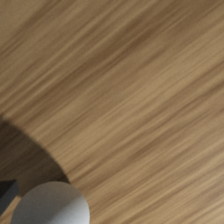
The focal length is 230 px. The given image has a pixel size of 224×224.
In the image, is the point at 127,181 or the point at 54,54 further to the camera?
the point at 127,181

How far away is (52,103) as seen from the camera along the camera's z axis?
0.131 m

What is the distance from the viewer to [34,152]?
0.141 m

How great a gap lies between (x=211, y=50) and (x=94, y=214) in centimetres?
12.3

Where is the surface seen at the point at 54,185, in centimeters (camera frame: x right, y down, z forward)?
(-3.0, 3.9, 12.8)

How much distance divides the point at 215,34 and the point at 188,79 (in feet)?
0.086

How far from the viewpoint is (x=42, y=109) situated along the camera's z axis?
0.132m

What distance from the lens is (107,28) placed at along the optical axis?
0.380 feet

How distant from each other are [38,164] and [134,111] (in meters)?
0.066

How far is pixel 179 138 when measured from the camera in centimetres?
13.1

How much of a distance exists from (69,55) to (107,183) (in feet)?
0.260

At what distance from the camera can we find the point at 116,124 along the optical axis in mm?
132

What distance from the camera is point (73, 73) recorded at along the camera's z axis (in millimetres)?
125

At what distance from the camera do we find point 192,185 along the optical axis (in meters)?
0.141

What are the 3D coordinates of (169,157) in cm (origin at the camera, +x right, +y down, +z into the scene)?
(3.5, 2.7, 13.6)
